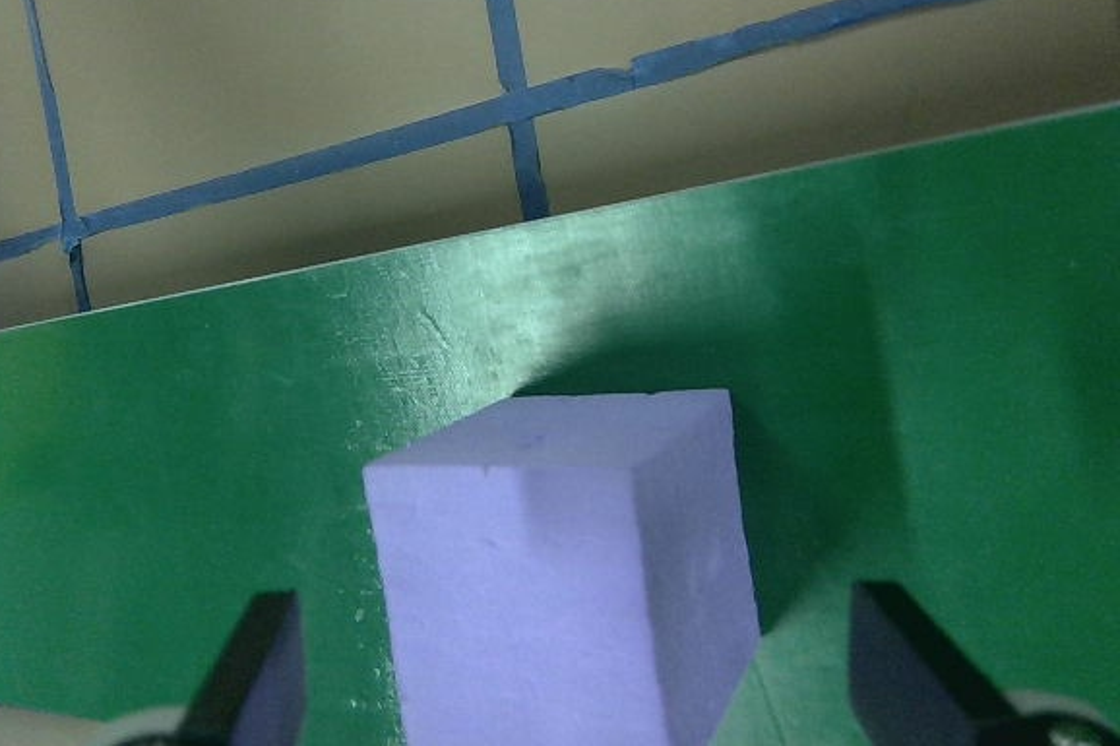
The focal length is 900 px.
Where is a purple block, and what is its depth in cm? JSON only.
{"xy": [562, 541], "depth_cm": 16.2}
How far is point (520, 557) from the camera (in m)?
0.167
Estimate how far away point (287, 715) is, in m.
0.137
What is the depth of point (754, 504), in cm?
20.5
